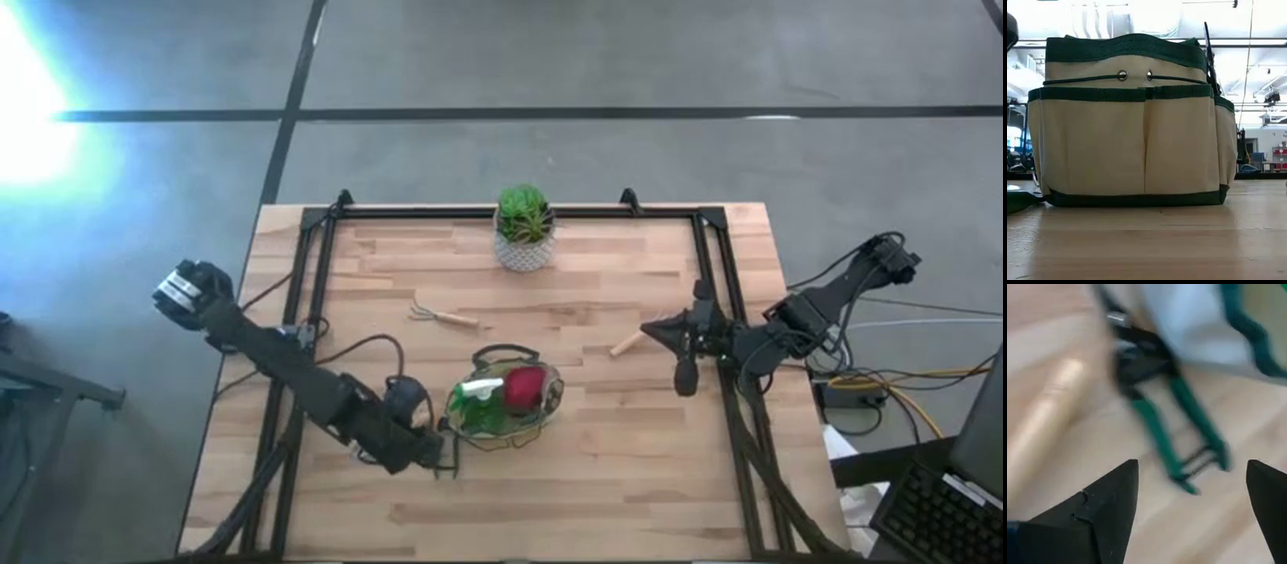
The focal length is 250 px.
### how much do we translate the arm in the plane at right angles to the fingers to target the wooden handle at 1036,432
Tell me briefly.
86 mm to the left and 4 mm up, roughly.

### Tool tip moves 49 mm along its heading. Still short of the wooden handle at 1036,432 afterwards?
no

